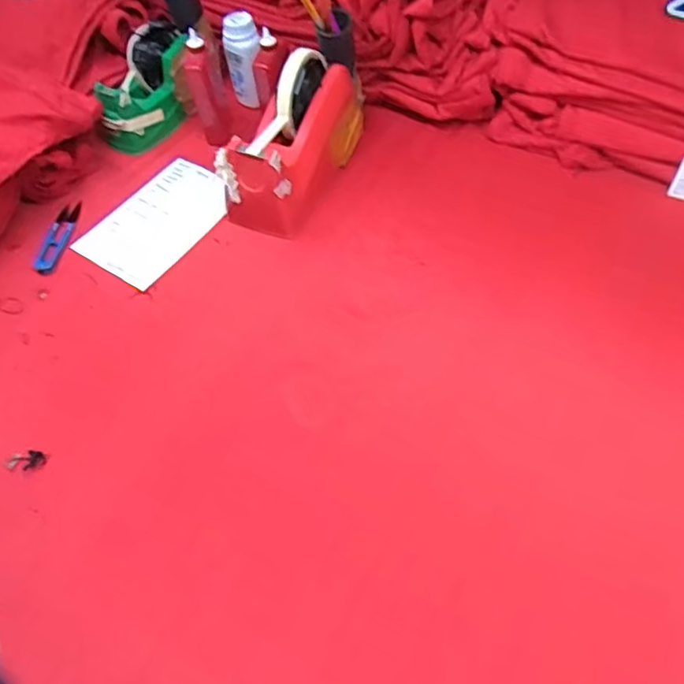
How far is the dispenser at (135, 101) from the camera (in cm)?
70.8
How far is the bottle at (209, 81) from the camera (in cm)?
67.5
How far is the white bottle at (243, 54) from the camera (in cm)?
69.7
